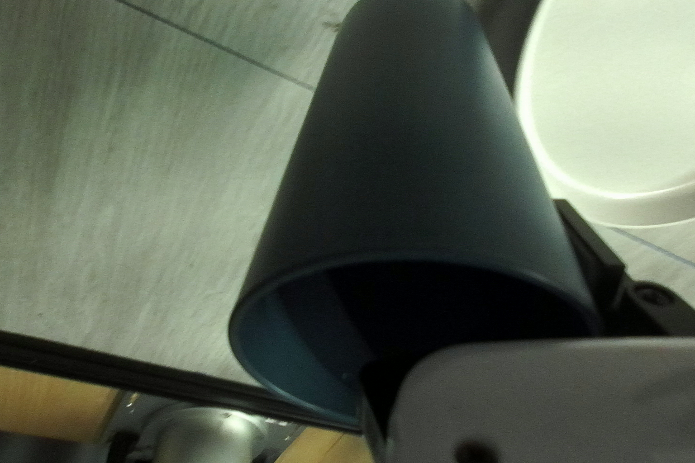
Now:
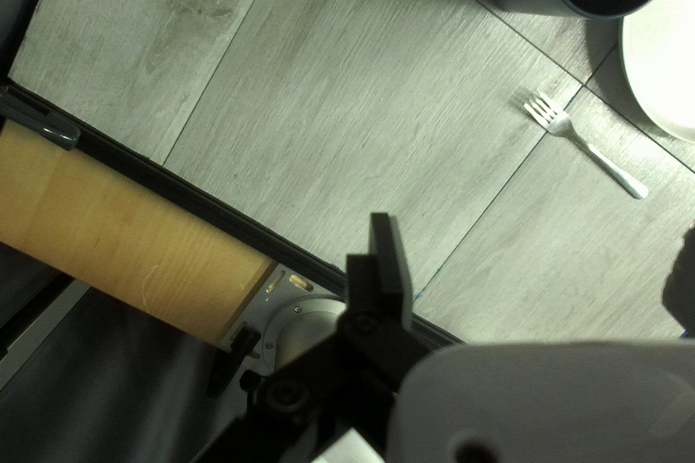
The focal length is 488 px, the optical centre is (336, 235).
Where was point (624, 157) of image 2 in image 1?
hidden
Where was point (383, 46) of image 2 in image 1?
[176, 157]
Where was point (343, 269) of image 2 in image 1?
[213, 373]
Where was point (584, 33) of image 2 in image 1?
hidden
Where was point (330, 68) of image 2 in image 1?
[111, 192]
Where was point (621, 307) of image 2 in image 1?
hidden
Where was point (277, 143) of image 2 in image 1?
[76, 278]
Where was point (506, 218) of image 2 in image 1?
hidden
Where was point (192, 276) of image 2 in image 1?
[38, 400]
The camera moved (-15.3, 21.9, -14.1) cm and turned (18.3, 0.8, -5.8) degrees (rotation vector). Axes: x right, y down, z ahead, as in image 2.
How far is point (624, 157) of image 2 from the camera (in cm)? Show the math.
Same point in image 1: hidden, so can't triangulate
Estimated depth ≈ 51.2 cm
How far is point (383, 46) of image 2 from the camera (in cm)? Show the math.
Same point in image 1: (176, 157)
Lens distortion: small
With the camera's turn undone = (176, 157) rotated by (-18.3, -0.8, 5.8) degrees = (170, 298)
Disparity in y = 298 - 46 = 252 px
Pixels from centre = 298 - 235 = 63 px
Depth = (focal length · move down - pixels from centre · move ahead) / disparity = (488 · 21.9 - 63 · (-14.1)) / 252 = (10687.2 - (-888.3)) / 252 = 11575.5 / 252 = 45.9 cm
